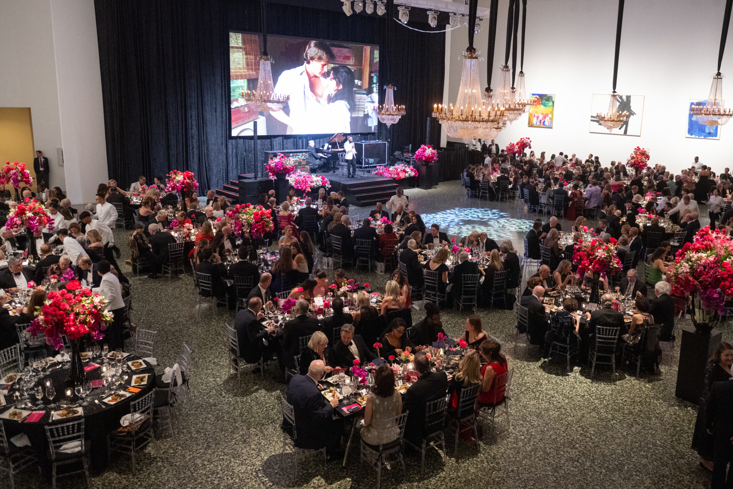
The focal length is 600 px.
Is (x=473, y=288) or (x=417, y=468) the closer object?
(x=417, y=468)

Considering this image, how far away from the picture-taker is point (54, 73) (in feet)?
53.4

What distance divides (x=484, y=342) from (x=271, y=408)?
8.56ft

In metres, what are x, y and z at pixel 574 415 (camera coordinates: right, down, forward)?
(2.40, 1.97, 6.86)

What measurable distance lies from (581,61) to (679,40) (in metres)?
3.52

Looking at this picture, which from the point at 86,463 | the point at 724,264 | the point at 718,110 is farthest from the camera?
the point at 718,110

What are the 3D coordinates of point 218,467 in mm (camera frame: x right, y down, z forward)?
(-1442, 2179, 5828)

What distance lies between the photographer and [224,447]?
20.2 ft

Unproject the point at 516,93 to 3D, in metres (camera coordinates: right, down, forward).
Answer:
(5.35, -5.37, 21.15)

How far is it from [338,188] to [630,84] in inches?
459

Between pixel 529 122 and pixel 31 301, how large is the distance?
21949 mm

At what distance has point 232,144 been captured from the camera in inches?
774

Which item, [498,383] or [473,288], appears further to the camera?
[473,288]

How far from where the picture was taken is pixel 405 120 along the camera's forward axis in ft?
80.1

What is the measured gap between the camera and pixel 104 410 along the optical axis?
5.54m

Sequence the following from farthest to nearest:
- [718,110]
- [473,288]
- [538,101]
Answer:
[538,101] → [718,110] → [473,288]

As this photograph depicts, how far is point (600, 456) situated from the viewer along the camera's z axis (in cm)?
608

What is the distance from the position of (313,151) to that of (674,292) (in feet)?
51.1

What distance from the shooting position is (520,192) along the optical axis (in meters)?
18.5

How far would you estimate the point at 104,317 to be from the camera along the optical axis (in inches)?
234

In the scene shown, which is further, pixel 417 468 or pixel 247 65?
pixel 247 65

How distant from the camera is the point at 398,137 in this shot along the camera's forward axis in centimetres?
2442

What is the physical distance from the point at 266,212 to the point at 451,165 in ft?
45.1
